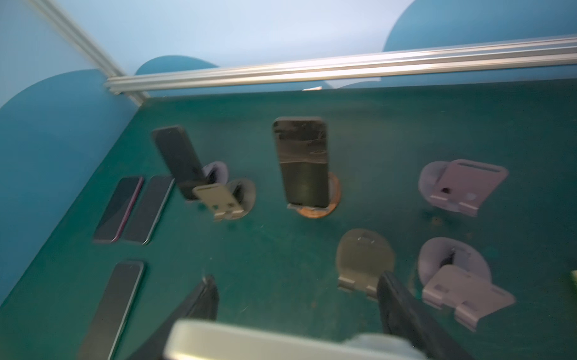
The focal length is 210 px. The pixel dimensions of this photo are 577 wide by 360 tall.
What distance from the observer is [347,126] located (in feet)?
1.459

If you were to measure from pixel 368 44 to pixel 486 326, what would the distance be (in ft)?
1.494

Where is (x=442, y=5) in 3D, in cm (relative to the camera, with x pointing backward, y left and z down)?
(-33.0, -25.7, -27.4)

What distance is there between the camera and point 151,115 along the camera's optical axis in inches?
26.20

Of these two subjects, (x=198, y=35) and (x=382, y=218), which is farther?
(x=198, y=35)

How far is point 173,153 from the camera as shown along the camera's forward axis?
0.386m

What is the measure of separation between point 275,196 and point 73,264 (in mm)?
465

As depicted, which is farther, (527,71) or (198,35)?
(198,35)

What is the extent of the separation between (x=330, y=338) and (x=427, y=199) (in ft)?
0.799

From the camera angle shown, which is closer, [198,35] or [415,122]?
[415,122]

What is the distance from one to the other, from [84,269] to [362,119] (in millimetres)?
655

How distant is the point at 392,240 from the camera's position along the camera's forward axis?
0.332 metres

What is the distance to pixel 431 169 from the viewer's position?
360 millimetres

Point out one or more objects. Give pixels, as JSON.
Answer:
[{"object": "empty tan phone stand", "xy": [365, 260]}]

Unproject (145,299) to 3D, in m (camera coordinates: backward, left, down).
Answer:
(-0.404, 0.257, 0.199)

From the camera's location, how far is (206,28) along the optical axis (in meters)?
0.468

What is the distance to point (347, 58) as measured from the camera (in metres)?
0.410

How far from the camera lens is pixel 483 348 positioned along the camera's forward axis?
0.261 m
